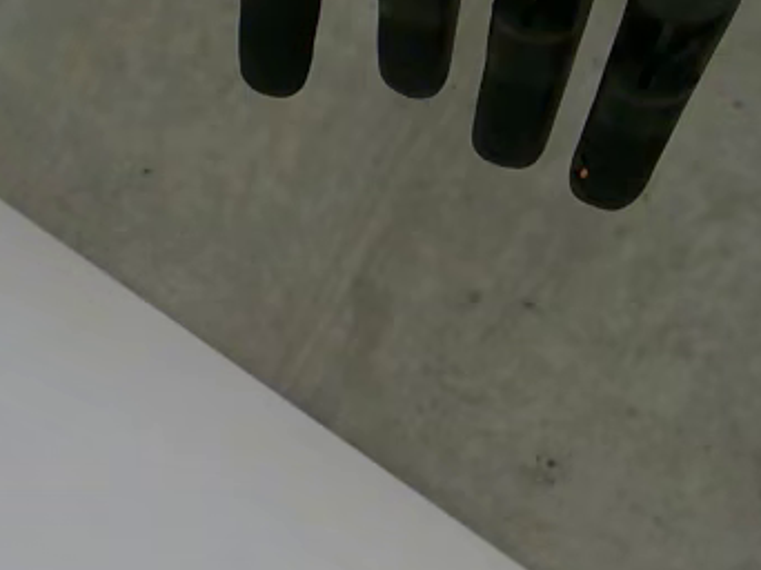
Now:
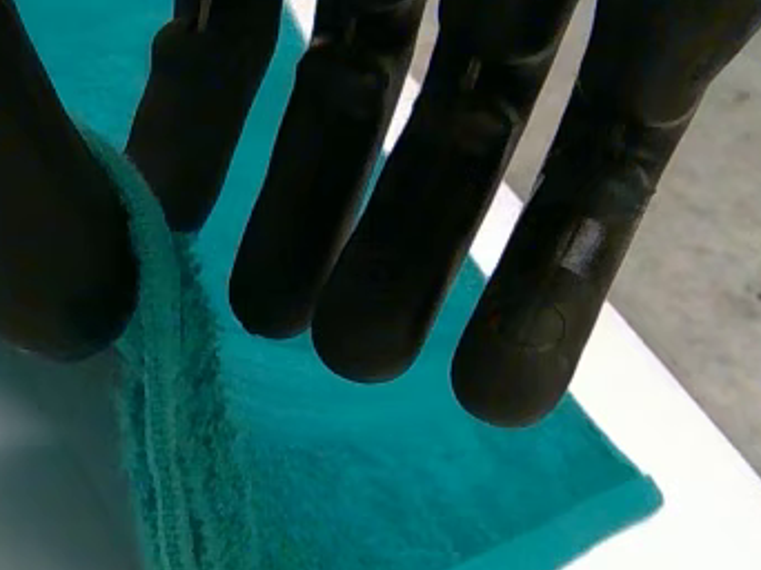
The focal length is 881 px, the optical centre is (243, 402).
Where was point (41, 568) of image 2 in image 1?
out of view
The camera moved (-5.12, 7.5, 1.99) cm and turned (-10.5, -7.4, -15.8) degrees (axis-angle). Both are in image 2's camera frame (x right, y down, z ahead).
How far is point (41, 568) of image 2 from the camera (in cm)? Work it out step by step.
Match in image 1: out of view, so can't triangulate
Estimated depth ≈ 18.5 cm
